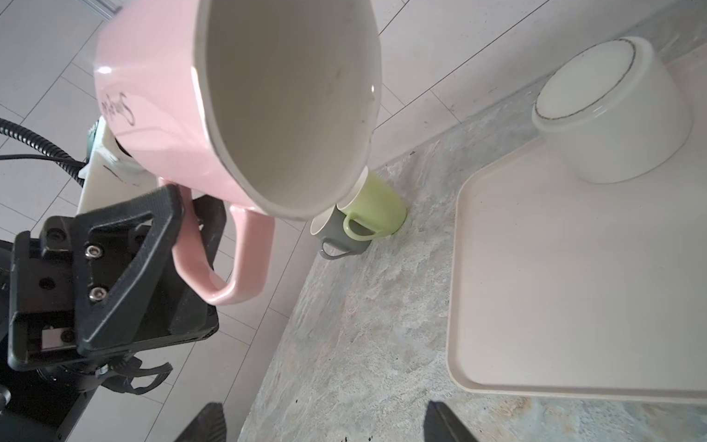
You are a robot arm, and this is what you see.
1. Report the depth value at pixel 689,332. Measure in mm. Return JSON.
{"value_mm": 223}
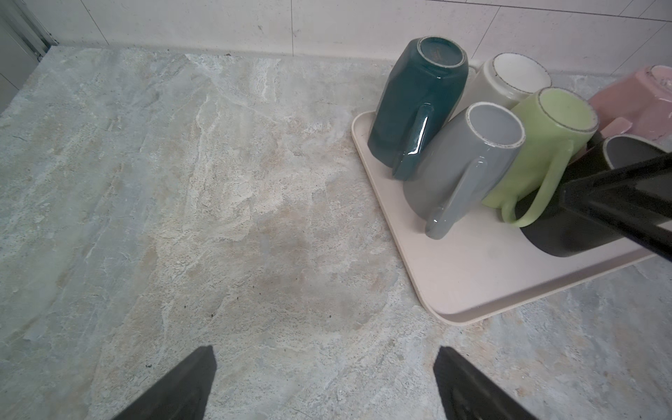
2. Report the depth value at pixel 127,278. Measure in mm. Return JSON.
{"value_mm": 226}
